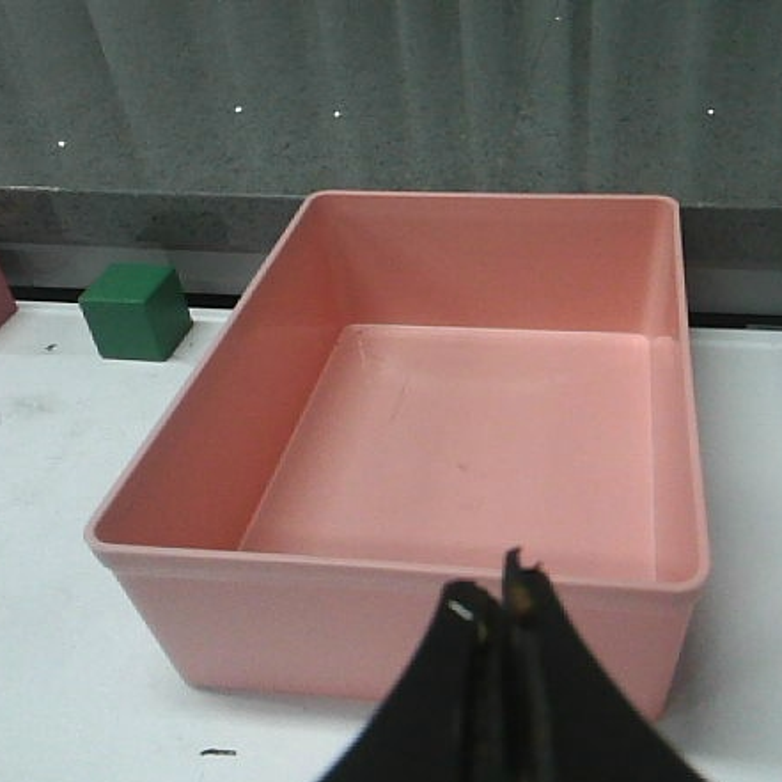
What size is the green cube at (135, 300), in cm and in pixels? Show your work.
Actual span ≈ 6.6 cm
Opposite edges: (135, 265), (135, 359)
Span in the image = 359 − 265 = 94 px
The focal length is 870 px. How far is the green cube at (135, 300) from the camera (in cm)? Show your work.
Distance from the camera = focal length × actual span ÷ span in the image = 870 × 6.6 ÷ 94 = 61.1 cm
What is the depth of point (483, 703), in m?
0.089
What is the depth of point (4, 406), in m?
0.582
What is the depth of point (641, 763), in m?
0.072
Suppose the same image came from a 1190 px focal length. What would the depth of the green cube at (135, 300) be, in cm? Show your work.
Distance from the camera = focal length × actual span ÷ span in the image = 1190 × 6.6 ÷ 94 = 83.6 cm
